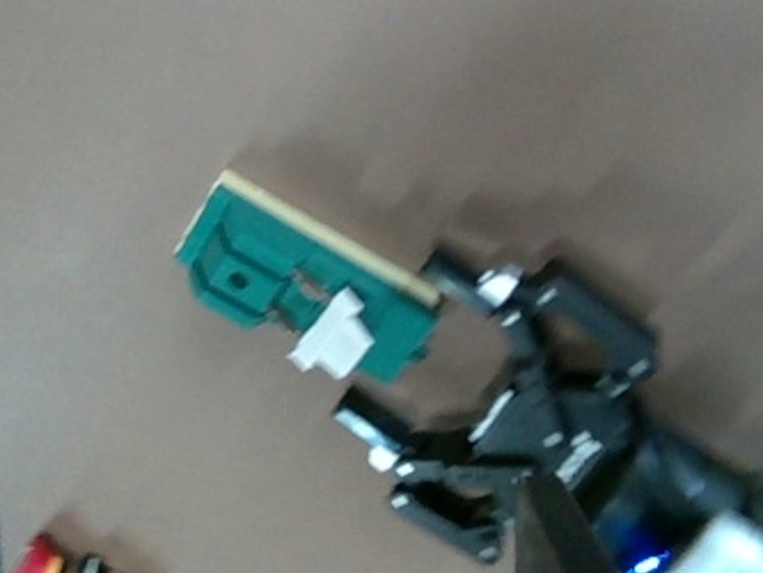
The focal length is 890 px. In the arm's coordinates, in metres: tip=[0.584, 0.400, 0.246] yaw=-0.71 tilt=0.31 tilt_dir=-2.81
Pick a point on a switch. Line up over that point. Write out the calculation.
Switch: pixel (285, 283)
Spot straight below the gripper: (373, 109)
Offset right in the image ≈ -0.034 m
Offset up in the image ≈ -0.066 m
Image right, in the arm's axes = (cos(yaw), sin(yaw)) = (cos(-0.71), sin(-0.71)) = (0.758, -0.652)
Image up, in the arm's axes = (-sin(yaw), cos(yaw)) = (0.652, 0.758)
Move = offset right × image right + offset up × image up = -0.034 × (0.758, -0.652) + (-0.066) × (0.652, 0.758) = (-0.069, -0.028) m
Goal = tip + move = (0.584, 0.400) + (-0.069, -0.028) = (0.515, 0.372) m
Length of the move = √((-0.069)² + (-0.028)²) = 0.074 m
Already lined up (within 0.02 m)? 0.074 ≥ 0.02, so no
